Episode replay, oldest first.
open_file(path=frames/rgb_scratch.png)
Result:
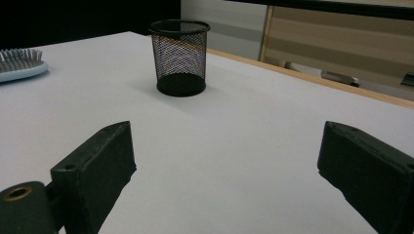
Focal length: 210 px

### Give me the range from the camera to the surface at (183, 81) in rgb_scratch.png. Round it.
13 inches, roughly.

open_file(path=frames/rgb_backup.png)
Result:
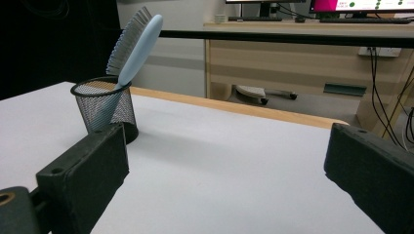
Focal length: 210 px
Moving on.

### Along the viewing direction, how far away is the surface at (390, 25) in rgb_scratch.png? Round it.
41 inches, roughly.

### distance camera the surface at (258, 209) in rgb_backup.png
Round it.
Roughly 9 inches.

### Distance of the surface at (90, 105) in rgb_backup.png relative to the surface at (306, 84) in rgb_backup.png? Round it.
Somewhere around 53 inches.

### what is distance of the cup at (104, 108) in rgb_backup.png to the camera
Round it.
Roughly 12 inches from the viewpoint.

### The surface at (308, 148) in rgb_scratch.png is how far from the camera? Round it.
9 inches.

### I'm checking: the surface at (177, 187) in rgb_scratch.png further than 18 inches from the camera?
no

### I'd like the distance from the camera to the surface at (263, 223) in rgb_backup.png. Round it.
Approximately 9 inches.

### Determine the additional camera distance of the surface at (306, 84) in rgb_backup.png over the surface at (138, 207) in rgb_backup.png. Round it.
Just about 44 inches.

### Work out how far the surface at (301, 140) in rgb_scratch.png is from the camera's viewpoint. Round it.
I'd estimate 10 inches.

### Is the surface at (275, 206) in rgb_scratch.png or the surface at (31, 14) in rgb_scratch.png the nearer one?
The surface at (275, 206) in rgb_scratch.png is in front.

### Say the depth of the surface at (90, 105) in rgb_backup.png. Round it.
I'd say 12 inches.

